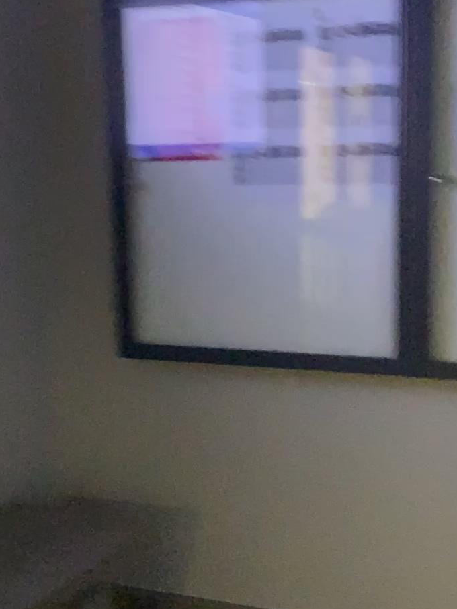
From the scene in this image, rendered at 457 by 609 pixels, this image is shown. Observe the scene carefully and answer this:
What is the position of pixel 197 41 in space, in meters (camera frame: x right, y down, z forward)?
(-0.09, -0.79, 3.24)

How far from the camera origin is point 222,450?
3.40m

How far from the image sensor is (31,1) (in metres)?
3.38

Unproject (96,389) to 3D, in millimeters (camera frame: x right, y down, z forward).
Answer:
(-438, 284, 3572)

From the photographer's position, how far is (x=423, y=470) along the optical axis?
3122 mm

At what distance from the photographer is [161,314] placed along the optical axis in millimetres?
3433

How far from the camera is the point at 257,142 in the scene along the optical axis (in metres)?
3.20

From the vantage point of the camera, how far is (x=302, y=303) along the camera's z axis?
3.22 metres

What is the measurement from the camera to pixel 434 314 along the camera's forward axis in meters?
3.04

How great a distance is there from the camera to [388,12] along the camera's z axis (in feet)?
9.73

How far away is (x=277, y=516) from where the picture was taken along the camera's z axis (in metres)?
3.35

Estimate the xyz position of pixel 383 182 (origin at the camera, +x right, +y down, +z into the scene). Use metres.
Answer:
(0.44, -0.35, 3.05)
